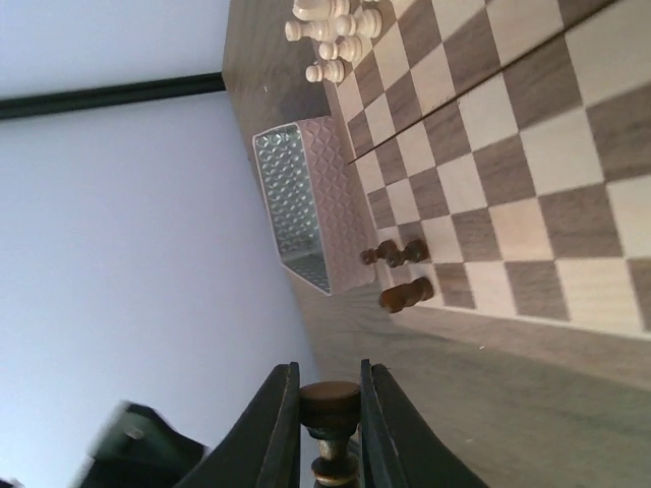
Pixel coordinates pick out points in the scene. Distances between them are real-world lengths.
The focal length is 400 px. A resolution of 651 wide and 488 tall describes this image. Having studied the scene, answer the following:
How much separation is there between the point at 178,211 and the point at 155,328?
0.220 m

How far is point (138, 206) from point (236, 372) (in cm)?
35.8

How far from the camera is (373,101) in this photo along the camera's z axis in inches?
10.83

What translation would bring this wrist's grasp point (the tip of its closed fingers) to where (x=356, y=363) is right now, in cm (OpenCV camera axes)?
(4.2, 12.5, 43.4)

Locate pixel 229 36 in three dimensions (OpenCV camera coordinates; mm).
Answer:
(-156, -344, 651)

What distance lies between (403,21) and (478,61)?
6.3 cm

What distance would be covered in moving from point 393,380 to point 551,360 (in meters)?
0.158

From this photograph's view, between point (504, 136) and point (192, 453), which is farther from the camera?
point (192, 453)

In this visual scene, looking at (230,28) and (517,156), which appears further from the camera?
(230,28)

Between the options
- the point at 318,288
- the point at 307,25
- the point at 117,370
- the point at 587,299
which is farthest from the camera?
the point at 117,370

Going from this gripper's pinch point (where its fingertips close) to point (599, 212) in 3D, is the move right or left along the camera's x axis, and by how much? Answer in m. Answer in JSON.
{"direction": "right", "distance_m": 0.107}

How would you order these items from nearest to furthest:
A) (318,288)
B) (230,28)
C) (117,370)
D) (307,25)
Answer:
(307,25) → (318,288) → (230,28) → (117,370)

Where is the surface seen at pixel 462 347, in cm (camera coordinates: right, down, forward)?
(10.7, 7.9, 30.4)

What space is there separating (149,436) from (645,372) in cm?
23.3

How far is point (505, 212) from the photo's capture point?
19.7 cm

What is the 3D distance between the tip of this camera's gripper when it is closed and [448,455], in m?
0.044

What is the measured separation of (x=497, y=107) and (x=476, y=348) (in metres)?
0.177

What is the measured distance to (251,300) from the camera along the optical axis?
76.6cm

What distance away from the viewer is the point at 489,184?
0.660 ft

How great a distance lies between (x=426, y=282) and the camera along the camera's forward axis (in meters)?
0.274

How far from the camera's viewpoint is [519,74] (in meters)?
0.169

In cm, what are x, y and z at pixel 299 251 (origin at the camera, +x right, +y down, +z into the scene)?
(-3.3, 1.1, 55.1)

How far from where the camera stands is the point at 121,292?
0.701 m

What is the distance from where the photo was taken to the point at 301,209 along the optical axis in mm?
543

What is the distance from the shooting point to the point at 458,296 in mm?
251

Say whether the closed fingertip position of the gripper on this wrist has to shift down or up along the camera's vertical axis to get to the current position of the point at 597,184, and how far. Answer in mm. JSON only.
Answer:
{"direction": "up", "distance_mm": 57}

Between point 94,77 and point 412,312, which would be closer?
point 412,312
